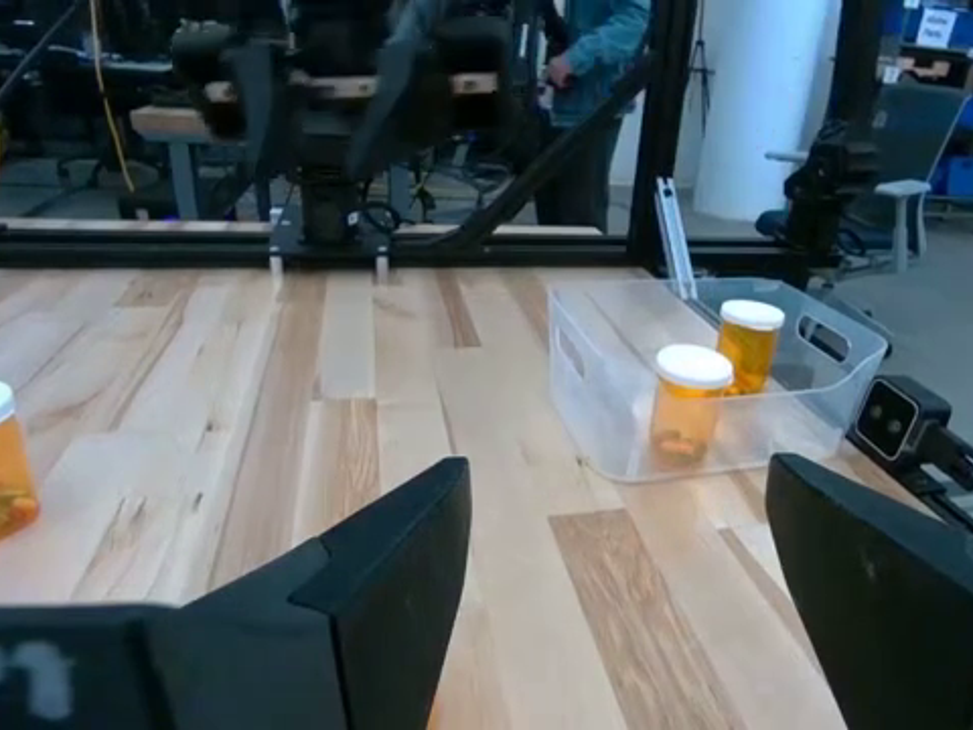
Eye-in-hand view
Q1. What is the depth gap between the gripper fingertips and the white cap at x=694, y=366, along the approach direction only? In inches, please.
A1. 11

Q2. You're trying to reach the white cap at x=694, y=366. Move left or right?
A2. right

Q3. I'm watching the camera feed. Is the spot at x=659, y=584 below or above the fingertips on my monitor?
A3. below

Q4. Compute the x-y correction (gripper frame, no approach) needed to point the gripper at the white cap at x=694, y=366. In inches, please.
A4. right: 3, then down: 3

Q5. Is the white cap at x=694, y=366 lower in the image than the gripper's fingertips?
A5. no

